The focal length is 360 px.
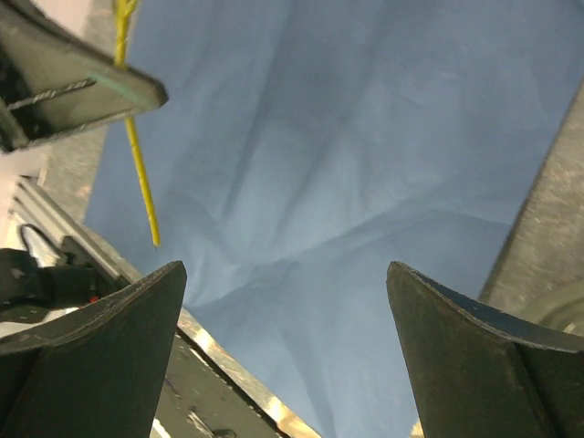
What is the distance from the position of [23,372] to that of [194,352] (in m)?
0.40

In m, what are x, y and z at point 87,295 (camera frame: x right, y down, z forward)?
(-0.290, 0.107, 0.504)

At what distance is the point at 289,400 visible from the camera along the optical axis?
0.32 meters

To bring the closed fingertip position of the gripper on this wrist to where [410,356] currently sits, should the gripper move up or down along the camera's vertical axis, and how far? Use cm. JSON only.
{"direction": "down", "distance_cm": 2.7}

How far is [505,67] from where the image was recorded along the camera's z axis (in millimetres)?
269

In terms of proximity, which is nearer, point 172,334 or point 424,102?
point 172,334

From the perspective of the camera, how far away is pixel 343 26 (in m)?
0.34

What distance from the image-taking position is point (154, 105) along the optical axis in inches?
8.35

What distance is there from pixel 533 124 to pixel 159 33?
1.515 ft

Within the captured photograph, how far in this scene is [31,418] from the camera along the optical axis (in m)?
0.06

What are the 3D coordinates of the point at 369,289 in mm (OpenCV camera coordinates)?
(70, 62, 316)

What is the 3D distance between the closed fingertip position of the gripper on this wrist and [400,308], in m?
0.05

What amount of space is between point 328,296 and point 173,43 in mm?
382

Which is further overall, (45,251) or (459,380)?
(45,251)

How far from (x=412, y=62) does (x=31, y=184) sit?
0.70 meters

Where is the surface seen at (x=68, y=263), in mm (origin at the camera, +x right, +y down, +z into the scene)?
(-354, 69, 565)

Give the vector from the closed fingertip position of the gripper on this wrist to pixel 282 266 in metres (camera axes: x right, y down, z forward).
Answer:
(-0.006, 0.027, 0.217)

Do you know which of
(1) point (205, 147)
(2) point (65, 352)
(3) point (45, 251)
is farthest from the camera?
(3) point (45, 251)

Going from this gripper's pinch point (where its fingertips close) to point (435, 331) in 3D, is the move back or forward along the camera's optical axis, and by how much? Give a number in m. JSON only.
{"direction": "back", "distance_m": 0.047}

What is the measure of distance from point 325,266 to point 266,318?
0.267 feet

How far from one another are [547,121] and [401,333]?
0.716 feet

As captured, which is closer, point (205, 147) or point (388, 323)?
point (388, 323)

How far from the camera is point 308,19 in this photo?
0.36 meters

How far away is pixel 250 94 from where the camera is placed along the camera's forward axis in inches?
15.62

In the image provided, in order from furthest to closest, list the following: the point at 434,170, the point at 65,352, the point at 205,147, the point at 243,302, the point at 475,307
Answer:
the point at 205,147 > the point at 243,302 > the point at 434,170 > the point at 475,307 > the point at 65,352

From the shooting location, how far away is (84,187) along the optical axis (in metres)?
0.56

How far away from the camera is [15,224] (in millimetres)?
685
